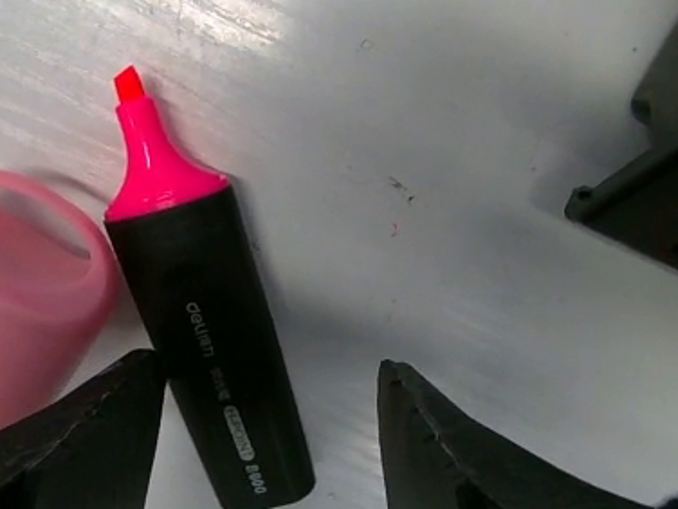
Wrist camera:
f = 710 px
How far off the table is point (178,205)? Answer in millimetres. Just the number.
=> 18
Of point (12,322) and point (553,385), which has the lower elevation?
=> point (553,385)
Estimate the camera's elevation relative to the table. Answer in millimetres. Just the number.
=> 153
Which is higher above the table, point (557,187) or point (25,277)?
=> point (25,277)
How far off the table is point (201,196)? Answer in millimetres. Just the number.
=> 17
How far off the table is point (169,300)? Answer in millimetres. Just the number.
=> 18
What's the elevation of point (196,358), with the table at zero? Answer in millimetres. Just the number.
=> 18
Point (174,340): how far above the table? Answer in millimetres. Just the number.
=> 18
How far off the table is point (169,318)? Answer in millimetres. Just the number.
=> 18
